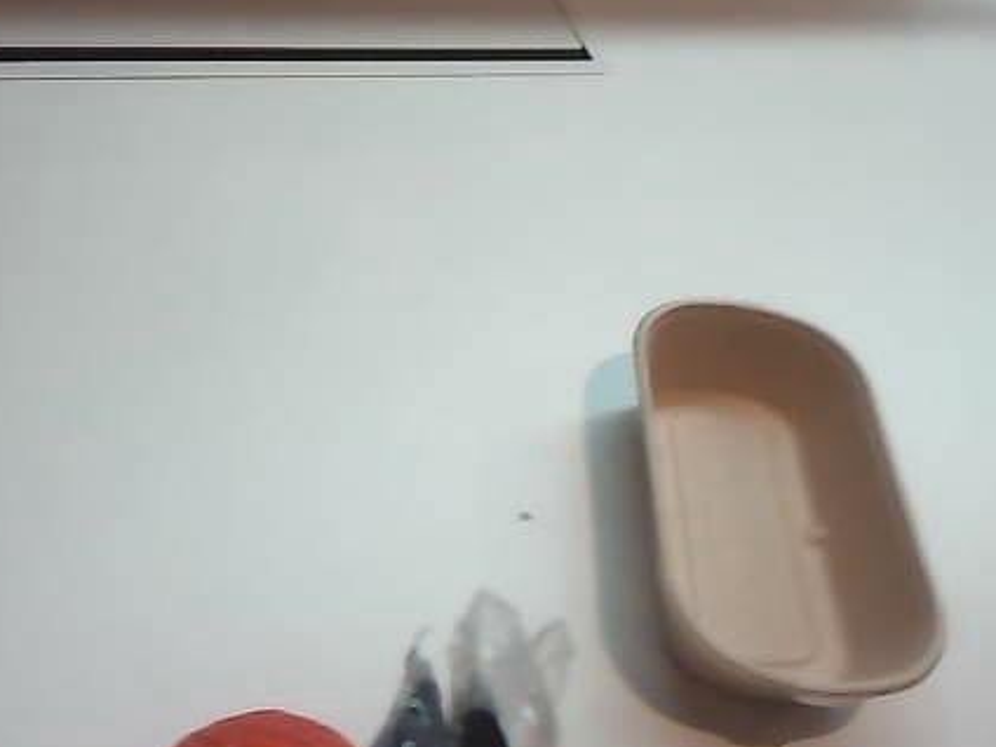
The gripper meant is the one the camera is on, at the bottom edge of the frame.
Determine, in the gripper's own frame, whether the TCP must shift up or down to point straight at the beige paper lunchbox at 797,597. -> down
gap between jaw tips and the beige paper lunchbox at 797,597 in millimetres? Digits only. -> 382
